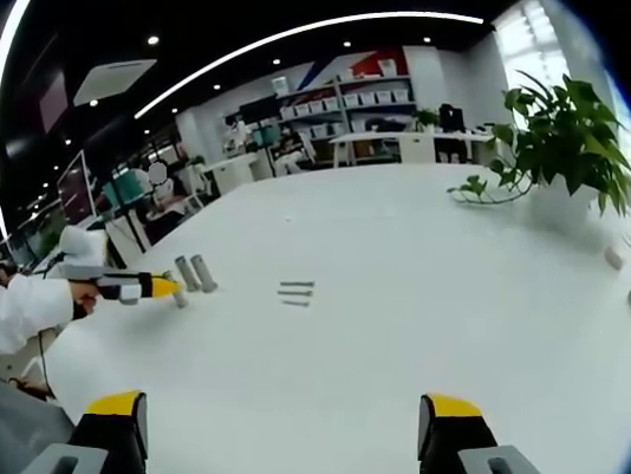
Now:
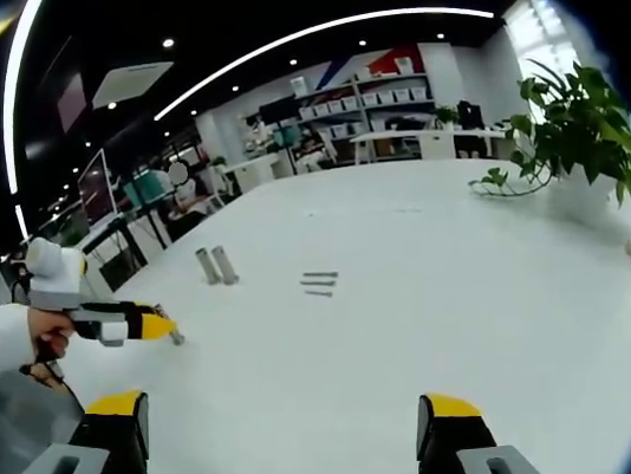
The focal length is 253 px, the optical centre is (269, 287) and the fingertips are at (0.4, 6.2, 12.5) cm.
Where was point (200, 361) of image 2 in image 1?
[181, 370]
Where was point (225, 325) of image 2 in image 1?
[204, 335]
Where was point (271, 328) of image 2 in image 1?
[250, 338]
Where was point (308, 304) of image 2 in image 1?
[286, 314]
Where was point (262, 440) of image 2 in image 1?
[247, 446]
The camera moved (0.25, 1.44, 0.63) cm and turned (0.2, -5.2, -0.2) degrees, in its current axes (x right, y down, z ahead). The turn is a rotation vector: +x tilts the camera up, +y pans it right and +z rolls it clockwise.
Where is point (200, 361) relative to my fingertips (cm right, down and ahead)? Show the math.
Same point in image 1: (181, 370)
Lens distortion: small
With the camera's turn undone = (181, 370) rotated by (-0.2, 5.2, 0.2) degrees = (206, 368)
Disparity in y = 368 - 361 = 7 px, too small to triangulate
Depth by eye ≈ 28.4 cm
Right of the camera ≈ -8.3 cm
Down from the camera ≈ 8.7 cm
From the fingertips = (right, down, depth) - fingertips = (-8.3, 8.7, 28.4) - (0.4, 6.2, 12.5) = (-8.7, 2.5, 15.9) cm
Would closing now pinch that exact spot? no
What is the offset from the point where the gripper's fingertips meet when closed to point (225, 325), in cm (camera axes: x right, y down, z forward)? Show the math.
Same point in image 1: (204, 335)
Lens distortion: small
With the camera's turn undone = (204, 335) rotated by (-0.2, 5.2, 0.2) degrees = (228, 335)
Disparity in y = 335 - 325 = 10 px
Pixels from centre = 335 - 287 = 48 px
Depth = (focal length · move down - pixels from centre · move ahead) / disparity = (253 · 1.44 - 48 · 0.63) / 10 = (364.32 - 30.24) / 10 = 334.08 / 10 = 33.4 cm
Right of the camera ≈ -6.0 cm
Down from the camera ≈ 5.1 cm
From the fingertips = (right, down, depth) - fingertips = (-6.0, 5.1, 33.4) - (0.4, 6.2, 12.5) = (-6.4, -1.1, 20.9) cm
Would closing now pinch that exact spot? no
